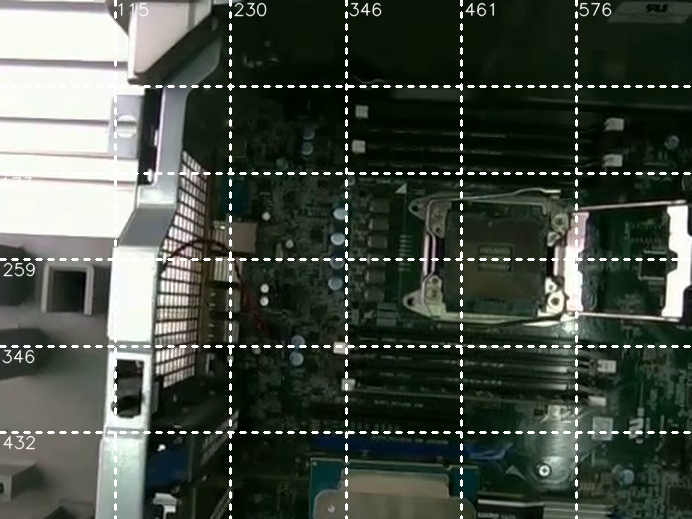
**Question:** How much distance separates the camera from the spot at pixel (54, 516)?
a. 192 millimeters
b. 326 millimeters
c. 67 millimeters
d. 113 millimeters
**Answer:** b

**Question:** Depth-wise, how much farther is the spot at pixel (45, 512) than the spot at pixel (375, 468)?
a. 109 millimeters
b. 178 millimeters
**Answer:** b

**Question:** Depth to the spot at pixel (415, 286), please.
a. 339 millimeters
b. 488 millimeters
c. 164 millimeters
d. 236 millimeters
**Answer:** a

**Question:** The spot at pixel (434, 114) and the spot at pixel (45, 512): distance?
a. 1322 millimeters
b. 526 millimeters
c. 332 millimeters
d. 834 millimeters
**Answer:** c

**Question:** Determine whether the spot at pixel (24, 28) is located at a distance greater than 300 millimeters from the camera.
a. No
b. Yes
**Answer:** b

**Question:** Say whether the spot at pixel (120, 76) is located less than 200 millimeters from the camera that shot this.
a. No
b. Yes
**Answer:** a

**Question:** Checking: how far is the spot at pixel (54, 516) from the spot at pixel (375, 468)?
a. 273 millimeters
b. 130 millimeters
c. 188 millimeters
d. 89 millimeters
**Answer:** a

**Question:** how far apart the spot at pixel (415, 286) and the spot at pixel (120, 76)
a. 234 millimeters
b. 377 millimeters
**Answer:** a

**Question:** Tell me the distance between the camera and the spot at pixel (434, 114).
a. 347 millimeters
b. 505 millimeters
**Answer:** a

